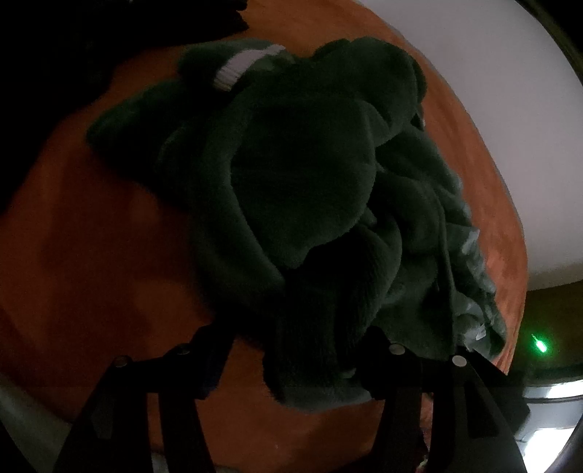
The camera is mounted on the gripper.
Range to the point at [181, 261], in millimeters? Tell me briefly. Close to 166 mm.
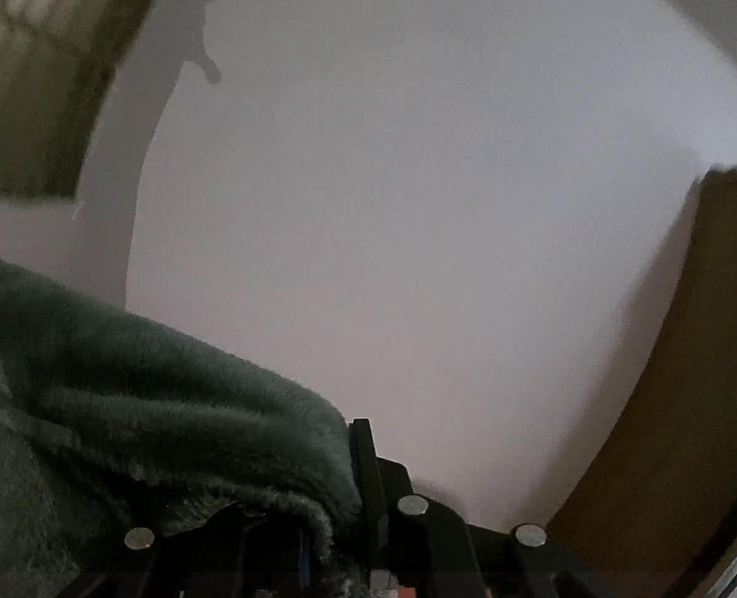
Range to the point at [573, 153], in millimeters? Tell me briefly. Close to 945 mm.
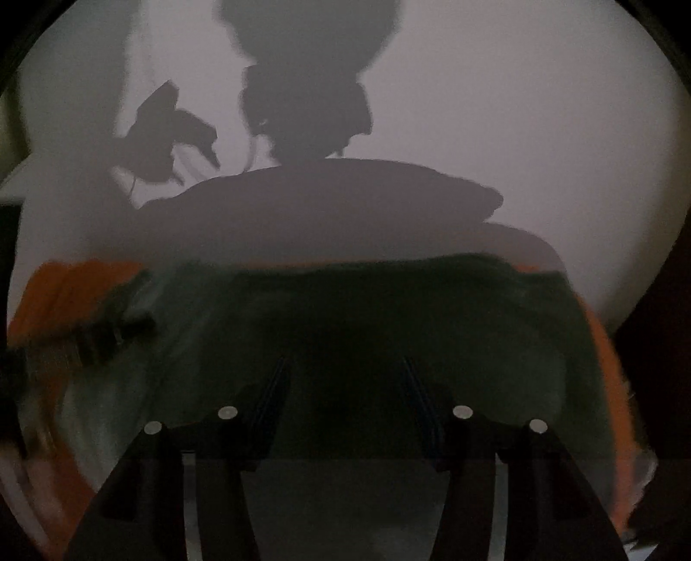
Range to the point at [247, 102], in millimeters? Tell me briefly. Close to 291 mm.
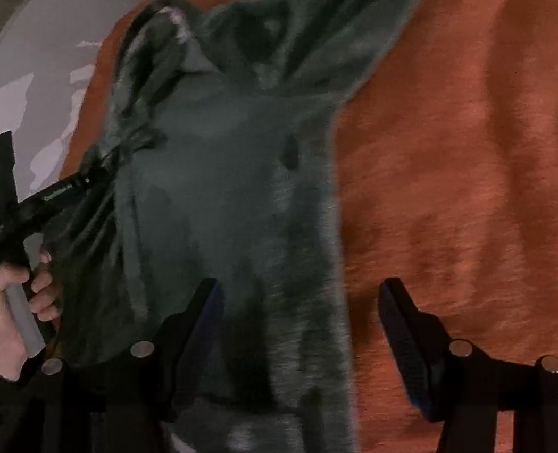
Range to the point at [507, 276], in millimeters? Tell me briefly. Close to 133 mm.
